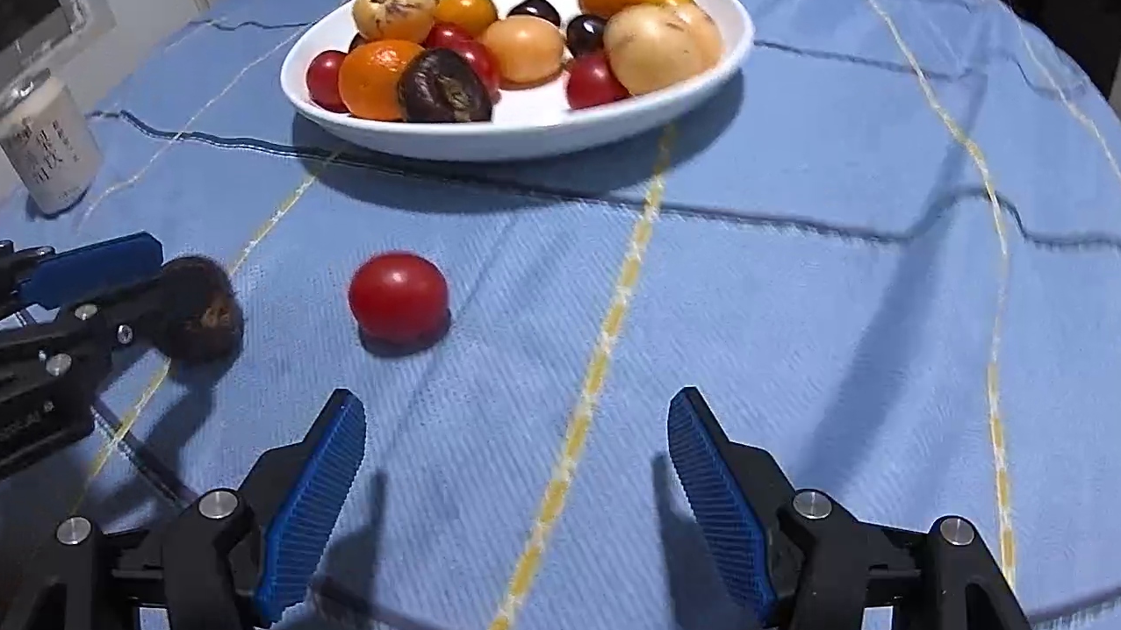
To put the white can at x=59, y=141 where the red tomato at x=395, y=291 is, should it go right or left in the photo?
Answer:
right
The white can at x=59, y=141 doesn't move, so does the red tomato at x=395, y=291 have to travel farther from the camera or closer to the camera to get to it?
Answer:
farther
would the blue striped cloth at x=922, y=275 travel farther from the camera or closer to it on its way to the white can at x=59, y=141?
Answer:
farther
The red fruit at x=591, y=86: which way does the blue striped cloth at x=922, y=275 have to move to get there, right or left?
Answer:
left
